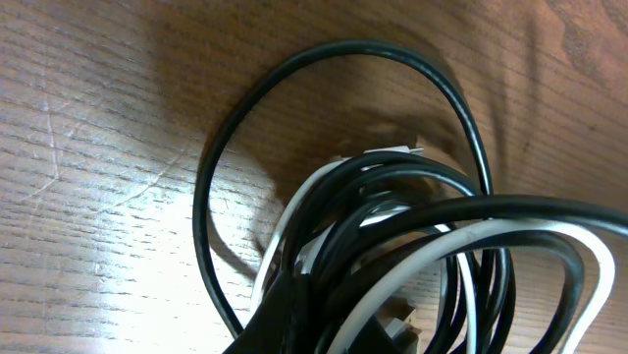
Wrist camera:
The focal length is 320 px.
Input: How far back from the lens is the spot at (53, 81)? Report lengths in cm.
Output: 8.6 cm
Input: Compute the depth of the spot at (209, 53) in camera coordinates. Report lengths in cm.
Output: 9.3 cm
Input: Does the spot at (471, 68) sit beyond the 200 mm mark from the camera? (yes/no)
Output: No
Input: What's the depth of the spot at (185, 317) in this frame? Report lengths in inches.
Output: 5.1 in
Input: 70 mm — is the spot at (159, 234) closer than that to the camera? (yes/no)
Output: No
